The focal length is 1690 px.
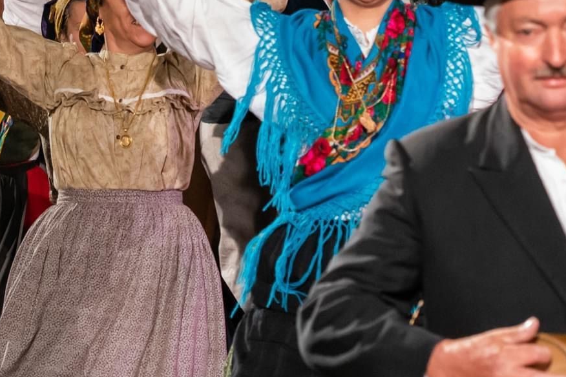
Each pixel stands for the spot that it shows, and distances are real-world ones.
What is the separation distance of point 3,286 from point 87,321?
167cm

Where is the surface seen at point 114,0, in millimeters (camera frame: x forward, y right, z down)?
(4654, -467, -520)

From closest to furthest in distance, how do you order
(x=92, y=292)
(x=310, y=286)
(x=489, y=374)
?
(x=489, y=374)
(x=310, y=286)
(x=92, y=292)

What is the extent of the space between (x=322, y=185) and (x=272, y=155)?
0.18m

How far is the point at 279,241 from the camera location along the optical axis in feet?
12.3

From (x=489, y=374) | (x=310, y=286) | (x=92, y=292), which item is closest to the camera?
(x=489, y=374)

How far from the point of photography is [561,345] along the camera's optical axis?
8.22 ft

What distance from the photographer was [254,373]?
370cm

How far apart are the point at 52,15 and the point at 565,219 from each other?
326 centimetres

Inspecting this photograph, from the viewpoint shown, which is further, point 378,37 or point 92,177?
point 92,177

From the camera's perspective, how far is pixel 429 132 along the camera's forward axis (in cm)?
281

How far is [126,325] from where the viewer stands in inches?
176

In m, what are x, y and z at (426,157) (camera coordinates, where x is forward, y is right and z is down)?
(2.74, 0.23, -0.05)

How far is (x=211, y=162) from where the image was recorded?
5.44 meters

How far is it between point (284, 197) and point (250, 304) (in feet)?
0.82

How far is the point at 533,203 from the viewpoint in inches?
105

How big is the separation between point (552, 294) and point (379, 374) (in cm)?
30

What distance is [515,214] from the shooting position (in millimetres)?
2658

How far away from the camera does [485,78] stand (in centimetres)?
375

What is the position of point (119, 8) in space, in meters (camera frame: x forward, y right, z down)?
(4.66, -0.45, -0.50)

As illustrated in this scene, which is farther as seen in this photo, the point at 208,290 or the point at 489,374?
the point at 208,290

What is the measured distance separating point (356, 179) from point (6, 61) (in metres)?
1.42

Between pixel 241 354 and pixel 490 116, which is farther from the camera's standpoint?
pixel 241 354
